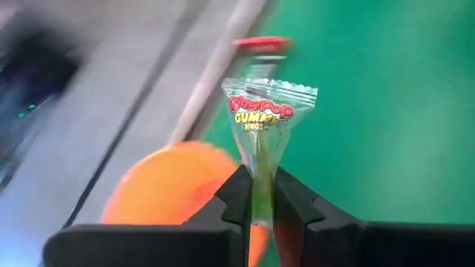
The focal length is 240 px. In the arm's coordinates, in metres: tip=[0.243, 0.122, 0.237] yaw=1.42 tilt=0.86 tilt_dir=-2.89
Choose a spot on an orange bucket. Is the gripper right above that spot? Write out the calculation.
Orange bucket: at (174, 185)
Going straight down, the gripper lands at: (261, 177)
Error right in the picture ≈ -0.165 m
Error up in the picture ≈ 0.040 m, ignoring height (the point only appears below the landing spot because of the viewpoint)
Picture right, in the arm's axes = (cos(yaw), sin(yaw)) = (cos(1.42), sin(1.42)) = (0.150, 0.989)
Picture up, in the arm's axes = (-sin(yaw), cos(yaw)) = (-0.989, 0.150)
Move = error right × picture right + error up × picture up = -0.165 × (0.150, 0.989) + 0.040 × (-0.989, 0.150) = (-0.064, -0.157) m
New position = tip + move = (0.243, 0.122) + (-0.064, -0.157) = (0.179, -0.035) m
Distance to move = √((-0.064)² + (-0.157)²) = 0.170 m
Lined up (within 0.02 m)? 0.170 ≥ 0.02, so no
